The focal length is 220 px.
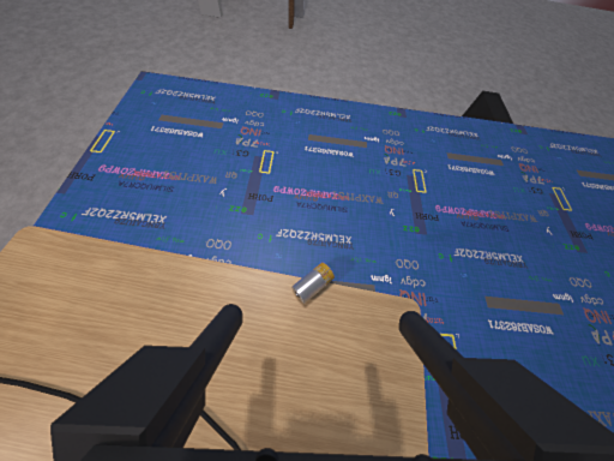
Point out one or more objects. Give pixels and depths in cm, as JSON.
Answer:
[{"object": "battery", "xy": [313, 282], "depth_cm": 26.0}]

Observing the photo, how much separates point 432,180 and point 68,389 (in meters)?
0.55

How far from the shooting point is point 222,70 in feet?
5.48

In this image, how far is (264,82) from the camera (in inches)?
65.20

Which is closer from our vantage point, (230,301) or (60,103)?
(230,301)

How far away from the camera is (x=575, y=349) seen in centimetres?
28.1

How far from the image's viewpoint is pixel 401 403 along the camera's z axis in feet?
0.78

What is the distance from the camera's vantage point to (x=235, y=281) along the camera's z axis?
0.909 ft

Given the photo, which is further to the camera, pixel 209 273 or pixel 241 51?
pixel 241 51

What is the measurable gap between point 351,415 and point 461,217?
324 millimetres

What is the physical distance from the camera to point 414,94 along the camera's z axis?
176.8 cm

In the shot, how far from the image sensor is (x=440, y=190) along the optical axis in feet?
1.23

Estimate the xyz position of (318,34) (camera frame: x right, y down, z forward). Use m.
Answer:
(0.108, -1.852, 2.031)

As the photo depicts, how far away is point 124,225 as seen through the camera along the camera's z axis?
11.66 inches

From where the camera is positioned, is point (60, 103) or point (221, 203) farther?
point (60, 103)

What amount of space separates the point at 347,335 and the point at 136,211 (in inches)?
13.12

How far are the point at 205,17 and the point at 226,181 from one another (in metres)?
2.61

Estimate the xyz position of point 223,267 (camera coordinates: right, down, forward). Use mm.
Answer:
(-110, 48, 284)
